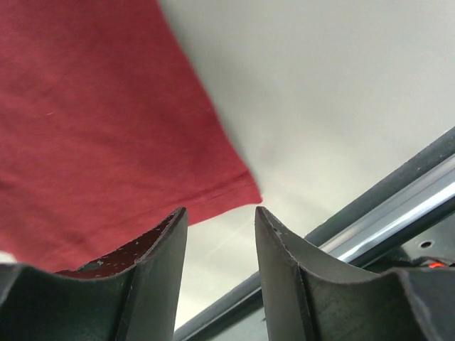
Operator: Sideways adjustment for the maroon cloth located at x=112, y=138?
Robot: Should be 5.5cm to the left.
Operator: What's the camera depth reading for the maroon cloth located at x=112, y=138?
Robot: 14.3cm or so.
